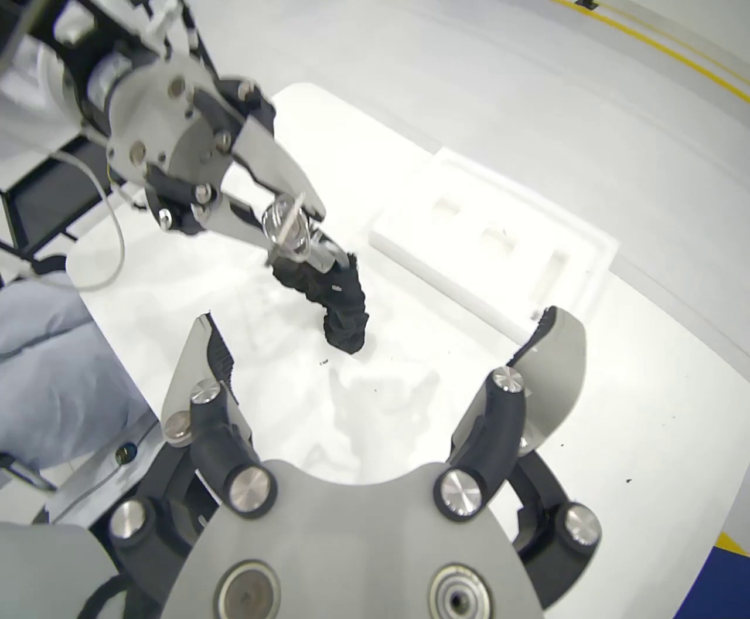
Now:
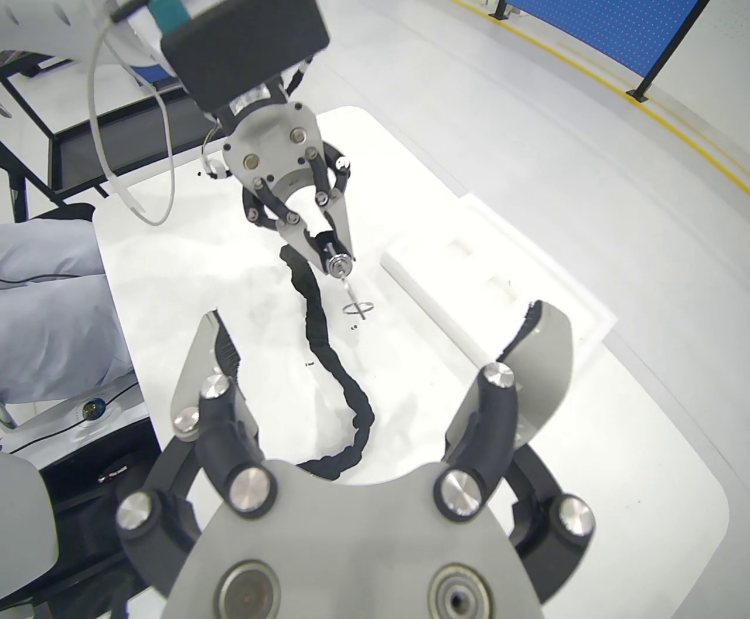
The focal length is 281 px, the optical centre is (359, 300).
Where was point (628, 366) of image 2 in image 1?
[633, 283]
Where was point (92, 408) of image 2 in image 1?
[124, 452]
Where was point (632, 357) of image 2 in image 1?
[635, 274]
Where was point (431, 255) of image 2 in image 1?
[419, 222]
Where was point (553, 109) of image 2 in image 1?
[506, 37]
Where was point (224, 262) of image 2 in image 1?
[211, 280]
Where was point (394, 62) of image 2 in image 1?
[331, 25]
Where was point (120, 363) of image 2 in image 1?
[136, 402]
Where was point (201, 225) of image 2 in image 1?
[177, 248]
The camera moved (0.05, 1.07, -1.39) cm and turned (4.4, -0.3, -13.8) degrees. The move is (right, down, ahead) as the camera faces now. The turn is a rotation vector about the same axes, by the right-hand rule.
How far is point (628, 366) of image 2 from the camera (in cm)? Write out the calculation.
In image 1: (633, 283)
Lens distortion: too large to triangulate
Depth ≈ 100.1 cm
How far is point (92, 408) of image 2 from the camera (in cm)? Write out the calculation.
In image 1: (124, 452)
Lens distortion: too large to triangulate
Depth ≈ 56.6 cm
